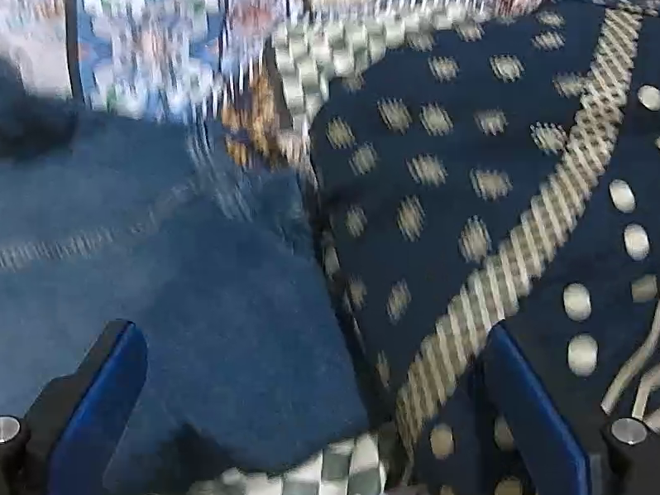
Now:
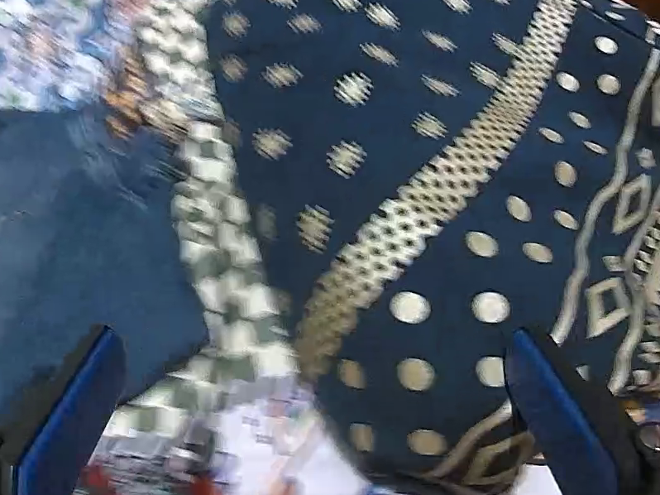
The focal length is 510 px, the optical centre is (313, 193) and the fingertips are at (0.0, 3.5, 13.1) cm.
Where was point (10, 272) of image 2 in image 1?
[113, 302]
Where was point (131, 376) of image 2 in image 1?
[280, 443]
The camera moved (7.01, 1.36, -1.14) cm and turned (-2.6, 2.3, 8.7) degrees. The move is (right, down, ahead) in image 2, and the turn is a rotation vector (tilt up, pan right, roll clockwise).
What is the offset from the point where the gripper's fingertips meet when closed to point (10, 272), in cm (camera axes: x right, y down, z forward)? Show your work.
In image 1: (113, 302)
Lens distortion: too large to triangulate
Depth by eye ≈ 23.8 cm
Right of the camera ≈ -16.4 cm
Down from the camera ≈ 4.3 cm
Offset = (right, down, depth) − fingertips = (-16.4, 4.3, 23.8) − (0.0, 3.5, 13.1) = (-16.4, 0.8, 10.7) cm
Is that point where the fingertips would close? no
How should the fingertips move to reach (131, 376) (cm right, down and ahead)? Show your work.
In image 1: (280, 443)
Lens distortion: too large to triangulate
Depth by eye ≈ 18.3 cm
Right of the camera ≈ -7.2 cm
Down from the camera ≈ 7.2 cm
Offset = (right, down, depth) − fingertips = (-7.2, 7.2, 18.3) − (0.0, 3.5, 13.1) = (-7.2, 3.7, 5.2) cm
Is that point where the fingertips would close? no
